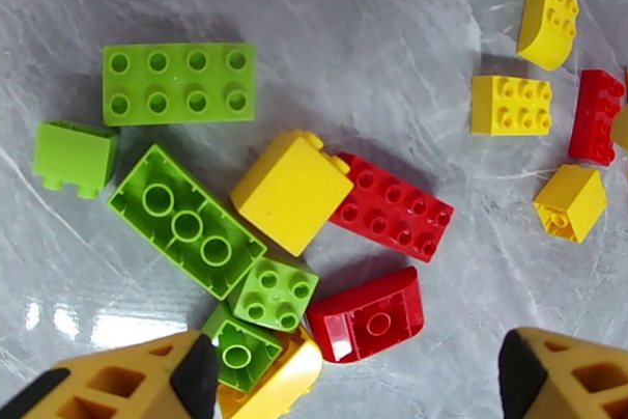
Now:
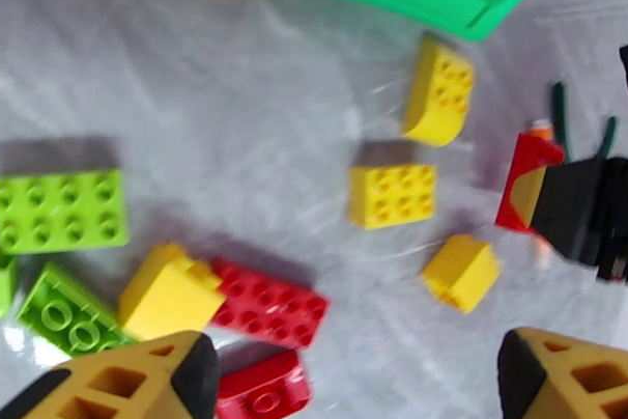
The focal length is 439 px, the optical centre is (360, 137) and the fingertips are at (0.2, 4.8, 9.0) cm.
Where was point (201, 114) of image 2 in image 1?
[333, 8]
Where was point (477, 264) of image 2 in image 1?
[588, 189]
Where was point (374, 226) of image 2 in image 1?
[498, 133]
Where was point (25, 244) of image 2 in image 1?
[136, 112]
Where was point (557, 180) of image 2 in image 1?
out of view
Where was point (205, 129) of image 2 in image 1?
[336, 22]
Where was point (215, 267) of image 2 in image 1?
[342, 157]
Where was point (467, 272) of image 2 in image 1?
[579, 196]
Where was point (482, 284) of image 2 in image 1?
[592, 213]
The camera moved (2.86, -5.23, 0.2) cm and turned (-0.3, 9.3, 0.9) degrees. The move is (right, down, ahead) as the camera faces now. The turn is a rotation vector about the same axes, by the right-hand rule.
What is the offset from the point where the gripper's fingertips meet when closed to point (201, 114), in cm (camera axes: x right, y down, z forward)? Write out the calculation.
Match in image 1: (333, 8)
Lens distortion: small
With the camera's turn undone = (333, 8) rotated by (0.3, -9.3, -0.9) degrees = (258, 3)
Parallax in y = 3 - 114 = -111 px
Pixels from centre = 3 - 137 = -134 px
Depth = (focal length * move down - pixels from centre * move ahead) / parallax = (439 * (-5.23) - (-134) * 0.2) / (-111) = (-2295.97 - (-26.8)) / (-111) = -2269.17 / (-111) = 20.4 cm
Right of the camera ≈ -7.8 cm
Down from the camera ≈ -1.1 cm
From the fingertips = (right, down, depth) - fingertips = (-7.8, -1.1, 20.4) - (0.2, 4.8, 9.0) = (-8.0, -5.9, 11.4) cm
Between the fingers? no
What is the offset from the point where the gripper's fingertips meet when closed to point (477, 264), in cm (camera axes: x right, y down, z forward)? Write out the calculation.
Match in image 1: (588, 189)
Lens distortion: small
With the camera's turn undone = (588, 189) rotated by (0.3, -9.3, -0.9) degrees = (504, 180)
Parallax in y = 180 - 264 = -84 px
Pixels from centre = 180 - 137 = 43 px
Depth = (focal length * move down - pixels from centre * move ahead) / parallax = (439 * (-5.23) - 43 * 0.2) / (-84) = (-2295.97 - 8.6) / (-84) = -2304.57 / (-84) = 27.4 cm
Right of the camera ≈ 7.7 cm
Down from the camera ≈ 8.4 cm
From the fingertips = (right, down, depth) - fingertips = (7.7, 8.4, 27.4) - (0.2, 4.8, 9.0) = (7.5, 3.6, 18.4) cm
Between the fingers? no
